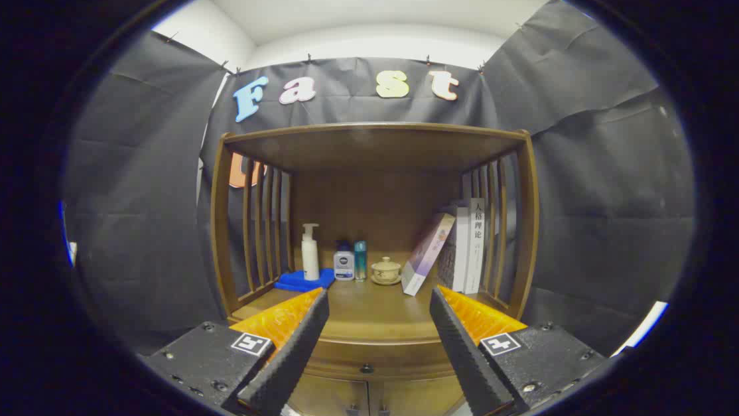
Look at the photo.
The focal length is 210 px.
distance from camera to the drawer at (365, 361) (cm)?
I'd say 26.7 cm.
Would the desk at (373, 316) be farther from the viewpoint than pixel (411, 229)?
nope
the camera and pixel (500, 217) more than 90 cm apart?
nope
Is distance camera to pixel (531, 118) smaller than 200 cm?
yep
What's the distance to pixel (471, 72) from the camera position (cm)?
Approximately 104.9 cm.
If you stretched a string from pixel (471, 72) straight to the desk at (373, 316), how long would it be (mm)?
That's roughly 1640 mm.
